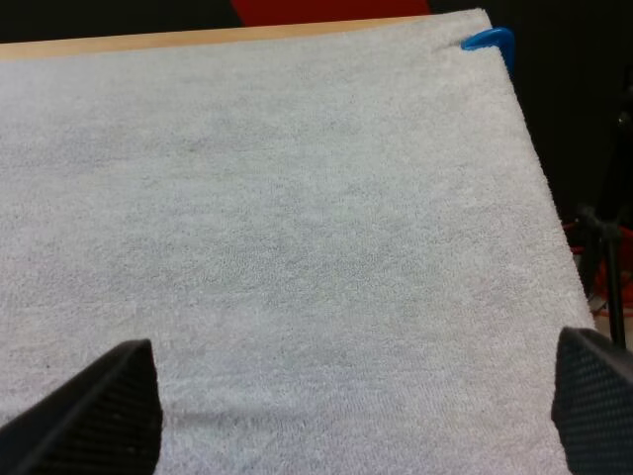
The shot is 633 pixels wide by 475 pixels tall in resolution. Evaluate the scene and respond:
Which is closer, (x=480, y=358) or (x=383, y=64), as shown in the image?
(x=480, y=358)

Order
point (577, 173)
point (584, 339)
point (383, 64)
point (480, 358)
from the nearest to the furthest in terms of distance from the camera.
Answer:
1. point (584, 339)
2. point (480, 358)
3. point (383, 64)
4. point (577, 173)

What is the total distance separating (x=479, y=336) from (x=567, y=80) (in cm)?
77.9

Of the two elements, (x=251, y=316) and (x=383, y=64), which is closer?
(x=251, y=316)

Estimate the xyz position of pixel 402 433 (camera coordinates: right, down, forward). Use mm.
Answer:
(44, 104, 338)

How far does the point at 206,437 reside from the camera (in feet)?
1.13

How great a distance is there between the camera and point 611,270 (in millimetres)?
989

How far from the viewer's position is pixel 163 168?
0.52 meters

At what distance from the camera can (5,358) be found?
0.39 meters

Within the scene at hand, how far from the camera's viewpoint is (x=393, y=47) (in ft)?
2.09

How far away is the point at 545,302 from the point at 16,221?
40.7 cm

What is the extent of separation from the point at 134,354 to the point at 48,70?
2.116 ft

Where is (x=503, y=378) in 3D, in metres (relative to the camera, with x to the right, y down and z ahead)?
(0.106, 0.077, 0.356)

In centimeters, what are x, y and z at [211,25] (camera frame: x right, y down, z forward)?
(-18.9, -37.3, 102.1)

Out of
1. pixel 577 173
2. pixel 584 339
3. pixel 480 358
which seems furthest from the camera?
pixel 577 173

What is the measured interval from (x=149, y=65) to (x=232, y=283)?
33.3 centimetres

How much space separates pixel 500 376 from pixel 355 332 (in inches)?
3.62

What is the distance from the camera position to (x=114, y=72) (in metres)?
0.64

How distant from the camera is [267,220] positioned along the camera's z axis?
468mm

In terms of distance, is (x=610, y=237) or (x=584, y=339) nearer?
(x=584, y=339)

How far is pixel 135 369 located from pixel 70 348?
0.33 metres

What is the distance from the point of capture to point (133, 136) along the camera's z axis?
1.838 feet

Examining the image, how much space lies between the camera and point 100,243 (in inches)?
18.25
